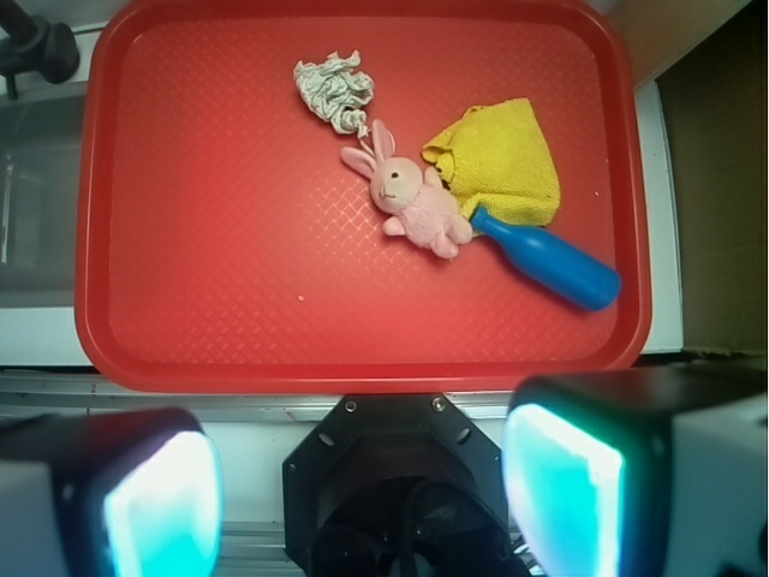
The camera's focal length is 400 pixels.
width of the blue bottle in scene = 3.3 centimeters
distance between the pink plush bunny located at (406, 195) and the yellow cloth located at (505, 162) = 7.6 centimeters
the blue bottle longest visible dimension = 11.5 centimeters
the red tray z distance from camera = 28.5 centimeters
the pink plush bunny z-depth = 25.4 centimeters
